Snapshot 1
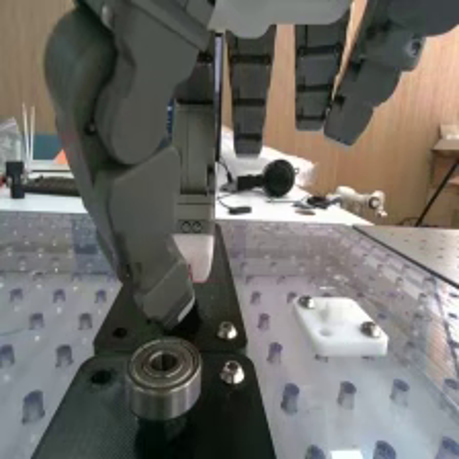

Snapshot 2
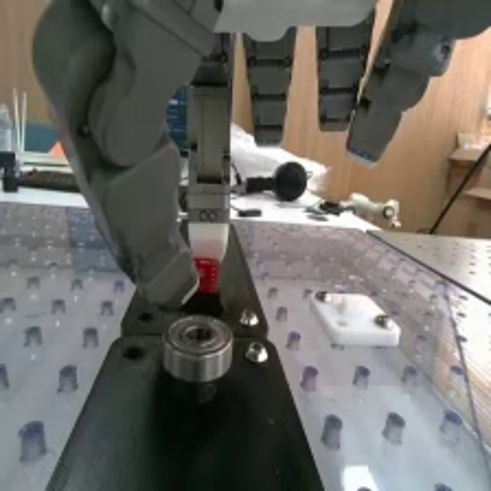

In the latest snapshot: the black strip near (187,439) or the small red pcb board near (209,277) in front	the black strip
